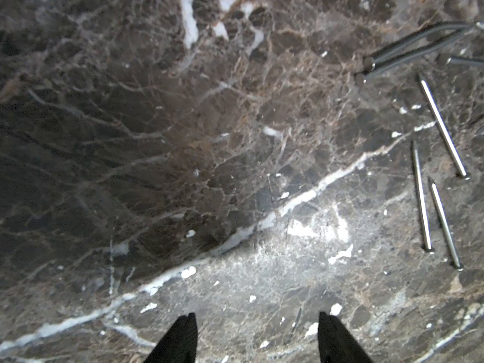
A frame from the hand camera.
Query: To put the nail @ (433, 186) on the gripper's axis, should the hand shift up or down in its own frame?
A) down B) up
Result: B
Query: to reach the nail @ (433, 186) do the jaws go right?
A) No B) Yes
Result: B
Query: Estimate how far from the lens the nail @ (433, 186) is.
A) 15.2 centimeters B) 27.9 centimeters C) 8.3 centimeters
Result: A
